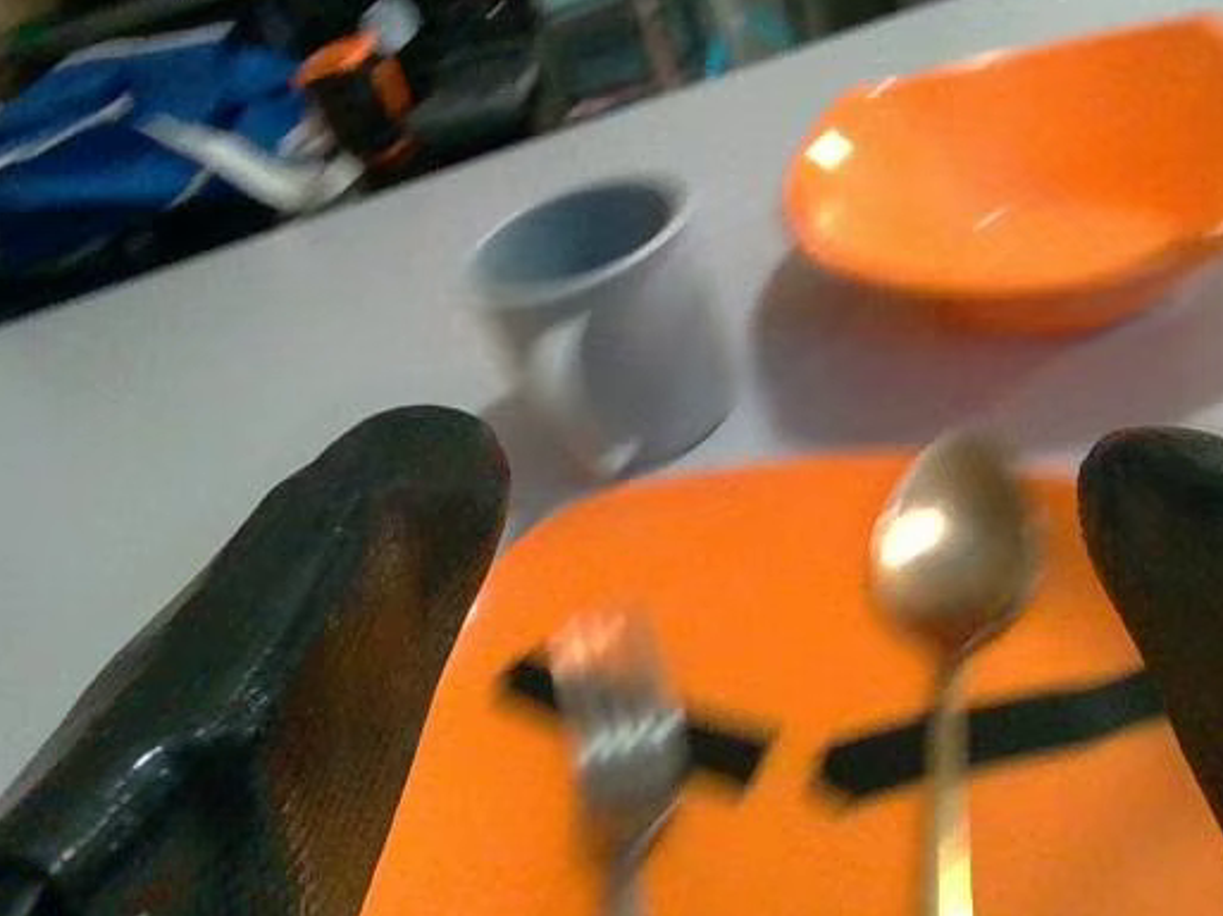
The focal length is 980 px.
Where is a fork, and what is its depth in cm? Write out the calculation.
Location: (618, 704)
Edge pixels: (580, 783), (685, 760)
Size in the image = sqrt((685 - 580)^2 + (783 - 760)^2) = 107 px
Actual size ≈ 2.7 cm
Distance = focal length * actual size / size in the image = 980 * 2.7 / 107 = 24.7 cm
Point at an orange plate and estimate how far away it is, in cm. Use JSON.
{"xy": [1043, 187], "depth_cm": 41.4}
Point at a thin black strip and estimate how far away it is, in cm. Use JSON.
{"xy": [873, 764], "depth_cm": 22.6}
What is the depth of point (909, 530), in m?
0.27
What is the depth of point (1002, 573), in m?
0.25
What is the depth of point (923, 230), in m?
0.40
